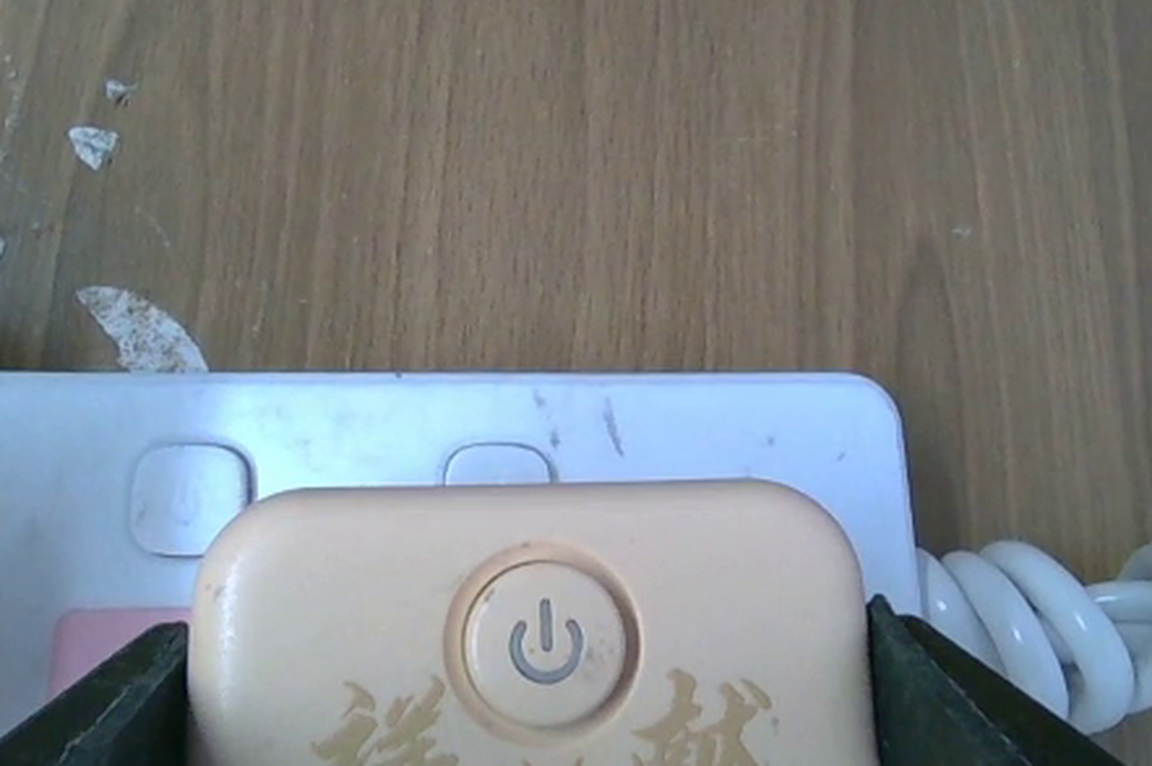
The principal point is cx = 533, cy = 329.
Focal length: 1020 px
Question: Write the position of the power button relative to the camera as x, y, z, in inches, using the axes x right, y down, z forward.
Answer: 0.0, 0.9, 3.1

